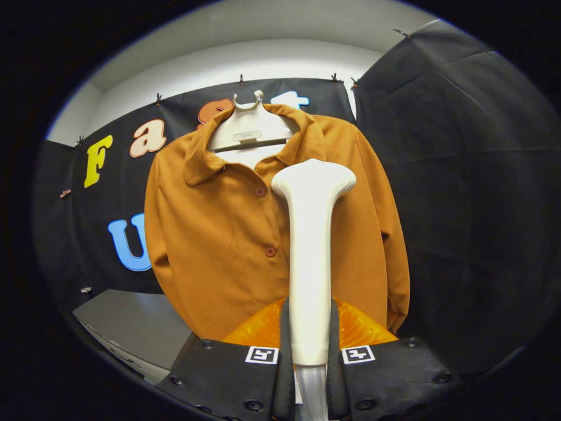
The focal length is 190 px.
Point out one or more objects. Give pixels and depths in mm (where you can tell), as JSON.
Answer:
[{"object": "rust-orange button-front shirt", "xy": [214, 234], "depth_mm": 289}, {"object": "white hanger", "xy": [249, 126]}, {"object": "white plastic garment steamer", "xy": [310, 263], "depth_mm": 123}]

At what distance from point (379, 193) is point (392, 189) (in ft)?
1.857

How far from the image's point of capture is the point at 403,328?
23.77 inches

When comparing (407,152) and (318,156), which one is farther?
(407,152)

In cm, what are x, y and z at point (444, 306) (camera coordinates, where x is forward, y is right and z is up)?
(40.1, 56.3, -39.4)

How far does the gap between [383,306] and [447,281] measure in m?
0.418

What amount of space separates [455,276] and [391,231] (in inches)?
17.09

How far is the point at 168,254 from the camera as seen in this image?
27.7 centimetres

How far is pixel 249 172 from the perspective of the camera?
27.0 cm

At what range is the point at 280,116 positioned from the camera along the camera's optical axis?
0.311 meters

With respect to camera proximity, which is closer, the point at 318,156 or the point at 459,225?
the point at 318,156

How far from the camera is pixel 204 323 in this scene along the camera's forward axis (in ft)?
0.828

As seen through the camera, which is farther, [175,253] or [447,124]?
[447,124]

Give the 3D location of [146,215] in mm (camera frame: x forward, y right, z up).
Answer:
(290, -249, -7)

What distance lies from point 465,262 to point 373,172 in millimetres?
477

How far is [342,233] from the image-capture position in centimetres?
28.1

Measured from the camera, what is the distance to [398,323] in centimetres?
32.6

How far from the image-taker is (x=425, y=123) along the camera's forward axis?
0.470 metres
